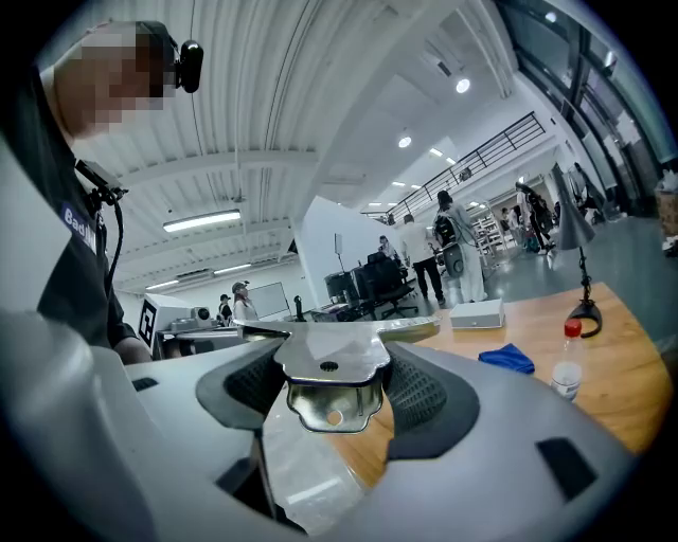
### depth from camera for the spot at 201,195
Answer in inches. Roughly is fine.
70 in

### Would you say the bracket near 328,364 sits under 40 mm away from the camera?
nope

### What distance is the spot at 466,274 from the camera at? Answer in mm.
1666 mm

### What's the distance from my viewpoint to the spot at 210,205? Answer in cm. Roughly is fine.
206 cm

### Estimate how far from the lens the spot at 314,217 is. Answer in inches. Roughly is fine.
142 in

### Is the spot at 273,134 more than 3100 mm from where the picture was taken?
nope

